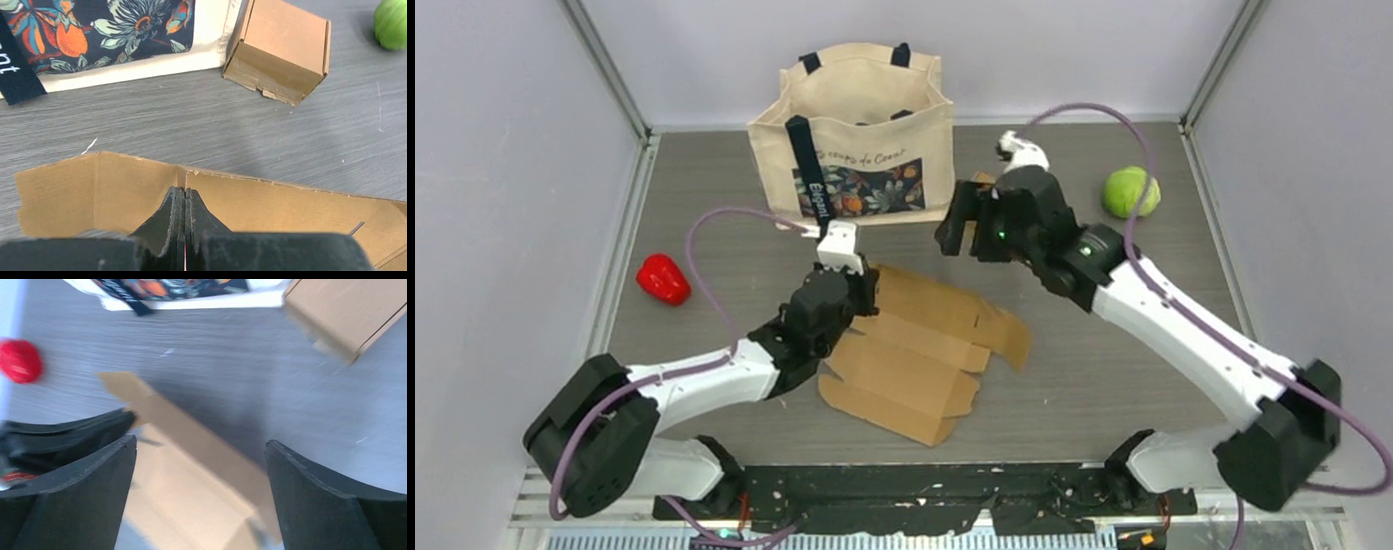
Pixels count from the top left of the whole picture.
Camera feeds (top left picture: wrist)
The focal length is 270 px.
Please tell me the depth of the small folded cardboard box at <282, 51> as seen from the camera. Tell me briefly.
Answer:
Roughly 12 in.
In this picture, the small folded cardboard box at <282, 51> is left of the gripper or right? Tell me briefly.
Answer:
Right, judging by the image.
